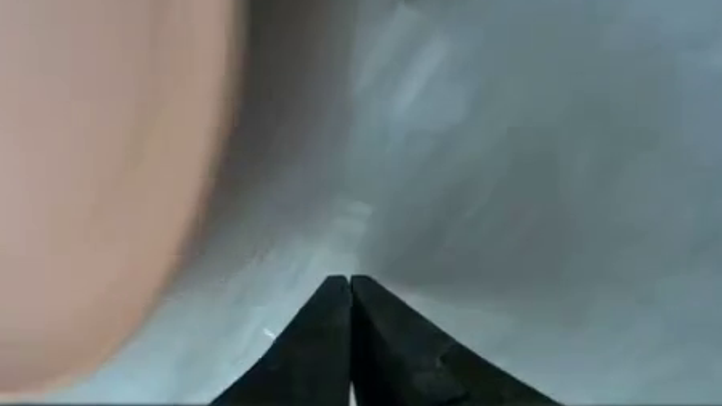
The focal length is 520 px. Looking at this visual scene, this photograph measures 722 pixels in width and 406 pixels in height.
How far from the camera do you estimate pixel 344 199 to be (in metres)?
0.117

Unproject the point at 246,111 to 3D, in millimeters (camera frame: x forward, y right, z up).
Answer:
(118, -27, 21)

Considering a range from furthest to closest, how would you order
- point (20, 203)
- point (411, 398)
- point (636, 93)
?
point (20, 203), point (636, 93), point (411, 398)

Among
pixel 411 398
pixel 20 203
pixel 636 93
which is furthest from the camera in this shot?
pixel 20 203

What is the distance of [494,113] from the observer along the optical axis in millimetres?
106

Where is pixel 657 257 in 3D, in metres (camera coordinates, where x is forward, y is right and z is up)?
(0.103, 0.055, -0.010)

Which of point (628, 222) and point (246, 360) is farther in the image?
point (246, 360)

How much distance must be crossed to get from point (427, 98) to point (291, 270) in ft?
0.164

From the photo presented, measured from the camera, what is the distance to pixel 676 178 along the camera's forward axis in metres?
0.100

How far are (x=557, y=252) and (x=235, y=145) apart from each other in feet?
0.242

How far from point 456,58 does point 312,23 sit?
0.031 metres

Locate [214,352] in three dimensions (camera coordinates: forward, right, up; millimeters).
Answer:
(133, -39, -40)

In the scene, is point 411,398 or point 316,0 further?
point 316,0

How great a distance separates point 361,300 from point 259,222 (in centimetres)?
4.3

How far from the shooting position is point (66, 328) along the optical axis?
129 mm

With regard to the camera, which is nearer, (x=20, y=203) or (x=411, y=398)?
(x=411, y=398)

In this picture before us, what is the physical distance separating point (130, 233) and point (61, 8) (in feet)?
0.182

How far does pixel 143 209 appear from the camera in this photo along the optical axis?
11.9 cm

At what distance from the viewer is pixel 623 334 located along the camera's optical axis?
107 millimetres

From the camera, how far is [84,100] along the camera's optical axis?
0.119m

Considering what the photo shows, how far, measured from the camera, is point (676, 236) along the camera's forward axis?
10.2 cm

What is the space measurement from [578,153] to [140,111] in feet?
0.308

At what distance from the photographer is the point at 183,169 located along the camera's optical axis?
11.2cm
